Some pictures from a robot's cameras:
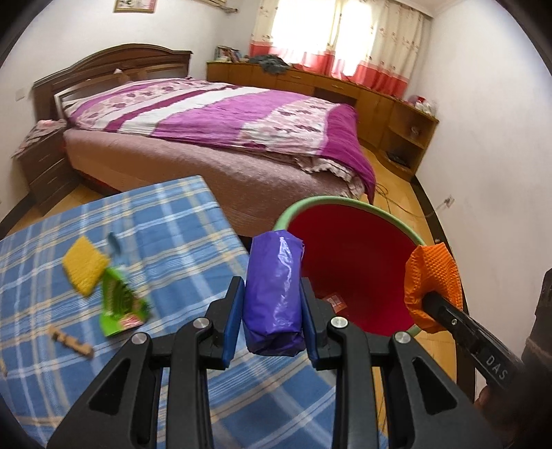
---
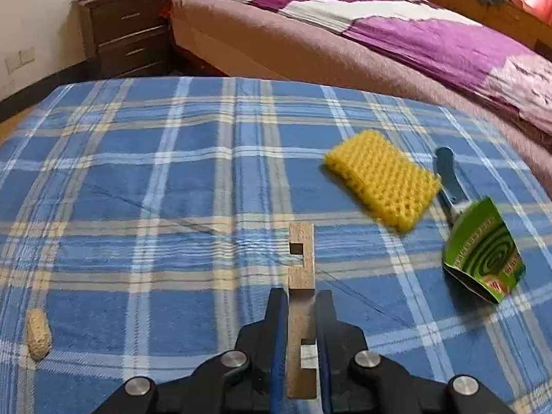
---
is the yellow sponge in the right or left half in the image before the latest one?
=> left
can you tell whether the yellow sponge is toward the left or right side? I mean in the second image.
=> right
